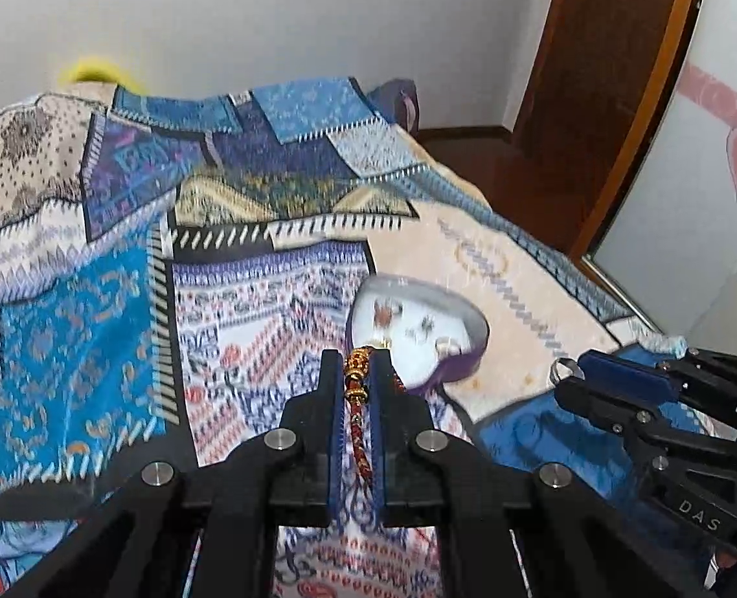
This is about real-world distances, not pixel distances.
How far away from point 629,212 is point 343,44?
3.994ft

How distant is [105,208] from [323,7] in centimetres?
125.4

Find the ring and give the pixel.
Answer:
[560,371]

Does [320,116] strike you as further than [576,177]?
No

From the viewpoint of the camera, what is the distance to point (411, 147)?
67.5cm

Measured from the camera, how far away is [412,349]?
0.888 feet

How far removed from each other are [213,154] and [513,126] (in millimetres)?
1997

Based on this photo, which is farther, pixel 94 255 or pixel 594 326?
pixel 94 255

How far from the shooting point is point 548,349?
295mm

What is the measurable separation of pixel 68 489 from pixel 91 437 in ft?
0.12

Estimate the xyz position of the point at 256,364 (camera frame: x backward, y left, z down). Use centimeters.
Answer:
(-25.1, 7.3, 4.3)

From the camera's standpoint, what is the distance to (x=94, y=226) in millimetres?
373

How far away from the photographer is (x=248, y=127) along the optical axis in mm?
663

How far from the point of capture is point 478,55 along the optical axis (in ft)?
5.46

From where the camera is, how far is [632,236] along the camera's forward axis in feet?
3.55

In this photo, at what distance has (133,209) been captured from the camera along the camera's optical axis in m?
0.37

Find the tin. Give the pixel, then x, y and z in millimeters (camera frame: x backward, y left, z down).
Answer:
(423,328), at (-285, -39, 21)

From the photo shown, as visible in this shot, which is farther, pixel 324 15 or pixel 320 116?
pixel 324 15

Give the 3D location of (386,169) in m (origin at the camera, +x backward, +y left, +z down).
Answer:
(-0.621, -0.031, -0.209)
